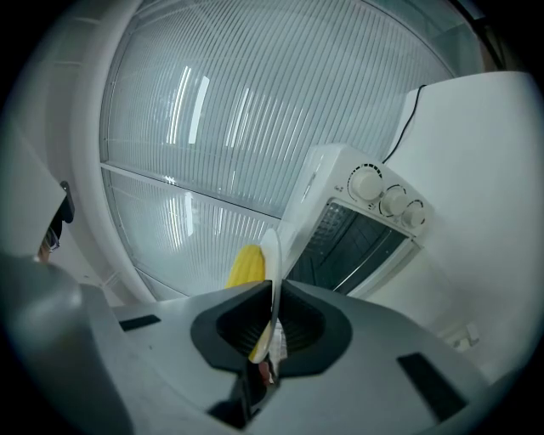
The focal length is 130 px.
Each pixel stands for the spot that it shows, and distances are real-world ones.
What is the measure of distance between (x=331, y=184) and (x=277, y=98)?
0.381 meters

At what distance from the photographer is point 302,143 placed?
392 mm

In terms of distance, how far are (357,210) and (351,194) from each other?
0.033 metres

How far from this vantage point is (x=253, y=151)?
16.37 inches

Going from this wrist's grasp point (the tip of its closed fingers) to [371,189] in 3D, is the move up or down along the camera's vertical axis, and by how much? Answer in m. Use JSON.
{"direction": "up", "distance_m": 0.088}

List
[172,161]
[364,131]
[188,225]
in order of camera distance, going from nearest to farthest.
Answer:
[364,131], [172,161], [188,225]

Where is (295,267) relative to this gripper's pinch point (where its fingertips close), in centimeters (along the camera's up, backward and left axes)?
(-13.6, -35.4, -8.7)

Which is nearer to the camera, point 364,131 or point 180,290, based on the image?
point 364,131

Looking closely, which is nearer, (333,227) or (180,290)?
(333,227)

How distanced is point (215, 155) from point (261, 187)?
8.43 inches

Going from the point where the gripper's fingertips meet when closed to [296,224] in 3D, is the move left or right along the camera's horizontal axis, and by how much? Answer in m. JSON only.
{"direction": "right", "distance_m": 0.048}

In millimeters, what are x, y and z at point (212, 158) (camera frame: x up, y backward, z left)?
(221, -435, 232)

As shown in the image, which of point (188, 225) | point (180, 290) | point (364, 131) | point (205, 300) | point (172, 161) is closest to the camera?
point (205, 300)

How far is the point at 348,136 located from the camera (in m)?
0.359

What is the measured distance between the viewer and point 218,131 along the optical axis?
1.268 feet

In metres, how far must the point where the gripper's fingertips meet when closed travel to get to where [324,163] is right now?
0.174

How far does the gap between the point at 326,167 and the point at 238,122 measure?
379 millimetres

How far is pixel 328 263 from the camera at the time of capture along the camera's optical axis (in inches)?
18.88

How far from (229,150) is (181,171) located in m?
0.244

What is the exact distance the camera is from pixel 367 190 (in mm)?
142

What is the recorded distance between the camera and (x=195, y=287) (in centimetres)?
88.0

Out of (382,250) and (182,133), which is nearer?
(382,250)

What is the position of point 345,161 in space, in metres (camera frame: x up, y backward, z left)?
(0.069, -0.140, -0.088)

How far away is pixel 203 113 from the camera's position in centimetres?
35.3

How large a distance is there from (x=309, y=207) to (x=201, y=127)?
490 mm

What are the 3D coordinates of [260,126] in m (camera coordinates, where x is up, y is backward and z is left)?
(0.301, -0.372, 0.045)

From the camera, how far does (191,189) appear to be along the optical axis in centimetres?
49.6
